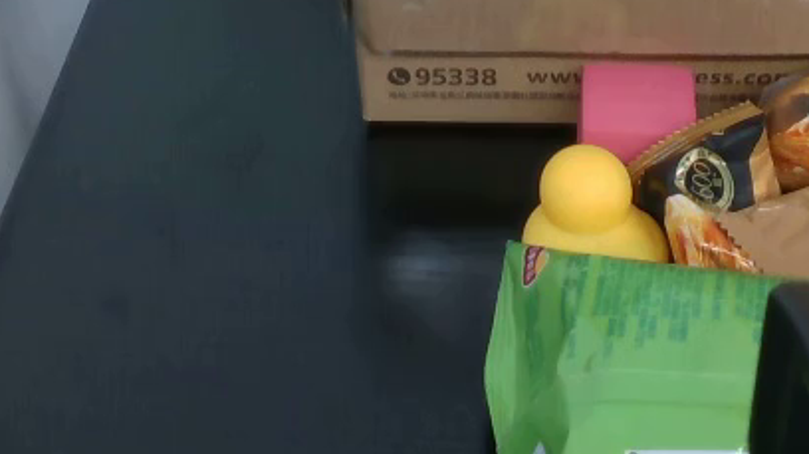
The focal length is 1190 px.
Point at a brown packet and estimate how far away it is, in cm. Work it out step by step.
Position in the image: (710, 169)
Opposite edges: (640, 207), (776, 180)
Size in pixels = √((776 − 640)² + (207 − 180)²) = 139 px
True size ≈ 4.2 cm
Depth = focal length × true size ÷ size in pixels = 1190 × 4.2 ÷ 139 = 36.0 cm
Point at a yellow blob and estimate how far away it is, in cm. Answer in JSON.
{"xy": [587, 217], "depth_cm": 36.6}
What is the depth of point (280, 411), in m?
0.361
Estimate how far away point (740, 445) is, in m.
0.279
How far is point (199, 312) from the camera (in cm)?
39.3
